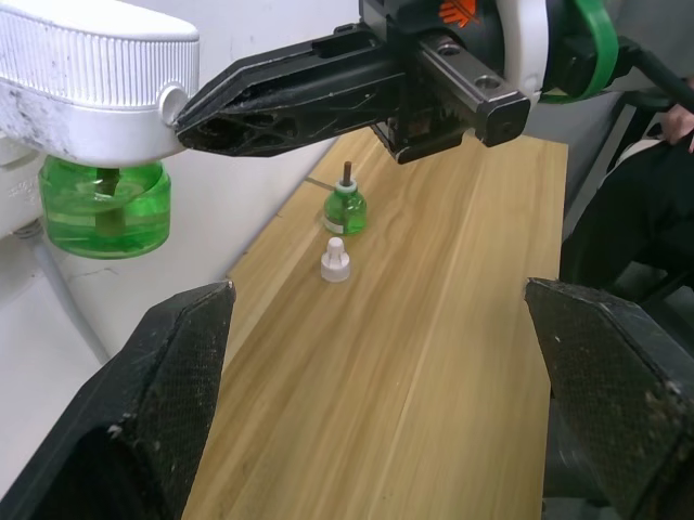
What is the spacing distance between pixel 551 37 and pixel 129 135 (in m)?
0.14

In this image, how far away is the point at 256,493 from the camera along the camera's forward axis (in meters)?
0.27

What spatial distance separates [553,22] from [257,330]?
0.956 ft

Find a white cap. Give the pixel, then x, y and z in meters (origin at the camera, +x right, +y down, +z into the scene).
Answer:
[334,261], at (-0.007, 0.005, 0.383)

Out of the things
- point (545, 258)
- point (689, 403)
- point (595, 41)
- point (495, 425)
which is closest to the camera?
point (689, 403)

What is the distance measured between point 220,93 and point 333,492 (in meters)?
0.24

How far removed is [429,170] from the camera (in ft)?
1.73

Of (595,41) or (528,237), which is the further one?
(528,237)

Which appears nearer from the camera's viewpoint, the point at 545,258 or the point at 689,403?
the point at 689,403

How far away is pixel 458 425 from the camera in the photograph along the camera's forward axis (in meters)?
0.30

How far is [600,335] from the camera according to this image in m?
0.07

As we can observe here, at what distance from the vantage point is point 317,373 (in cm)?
32.6

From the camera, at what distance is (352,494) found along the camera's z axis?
0.27 metres

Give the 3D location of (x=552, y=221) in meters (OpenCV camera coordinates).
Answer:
(0.230, -0.037, 0.466)

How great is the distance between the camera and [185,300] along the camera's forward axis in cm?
8.1

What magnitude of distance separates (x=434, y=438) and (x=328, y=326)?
0.393ft

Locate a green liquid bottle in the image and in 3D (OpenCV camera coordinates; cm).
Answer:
(104, 207), at (-7.7, -1.6, 14.0)

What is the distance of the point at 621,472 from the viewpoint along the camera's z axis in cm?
6.9

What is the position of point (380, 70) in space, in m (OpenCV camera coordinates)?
(0.012, -0.058, 0.136)
